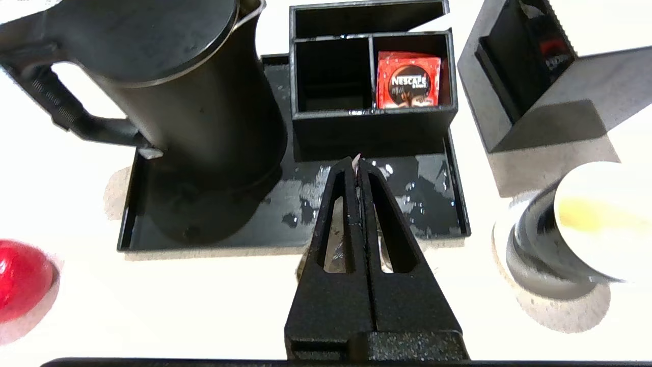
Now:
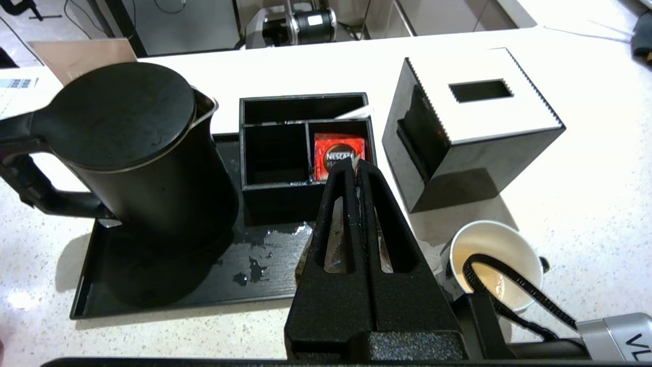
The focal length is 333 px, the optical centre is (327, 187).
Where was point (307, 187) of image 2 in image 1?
[368, 117]
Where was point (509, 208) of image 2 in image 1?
[617, 150]
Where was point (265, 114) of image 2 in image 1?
[320, 26]
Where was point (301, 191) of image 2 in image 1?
[361, 122]
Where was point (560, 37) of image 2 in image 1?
out of view
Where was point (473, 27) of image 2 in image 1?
out of view
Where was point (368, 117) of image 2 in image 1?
[448, 29]
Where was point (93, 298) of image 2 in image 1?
[138, 232]
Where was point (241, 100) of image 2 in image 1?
[291, 8]
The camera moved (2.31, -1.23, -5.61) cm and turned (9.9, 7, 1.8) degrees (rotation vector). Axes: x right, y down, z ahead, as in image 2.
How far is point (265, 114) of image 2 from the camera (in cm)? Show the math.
Same point in image 1: (320, 26)
Lens distortion: small
Without the rotation = (320, 26) rotated by (-9.9, -7, -1.8) degrees = (277, 92)
Parallax in y = 92 − 114 = -22 px
Pixels from centre = 92 − 187 = -95 px
Depth = (focal length × move down − pixels from centre × move ahead) / parallax = (333 × (-1.23) − (-95) × (-5.61)) / (-22) = (-409.59 − 532.95) / (-22) = -942.54 / (-22) = 42.8 cm
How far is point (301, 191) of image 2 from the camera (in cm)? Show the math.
Same point in image 1: (361, 122)
Lens distortion: small
Without the rotation = (361, 122) rotated by (-9.9, -7, -1.8) degrees = (319, 180)
Parallax in x = 319 − 301 = 18 px
Pixels from centre = 319 − 327 = -8 px
Depth = (focal length × move right − pixels from centre × move ahead) / parallax = (333 × 2.31 − (-8) × (-5.61)) / 18 = (769.23 − 44.88) / 18 = 724.35 / 18 = 40.2 cm
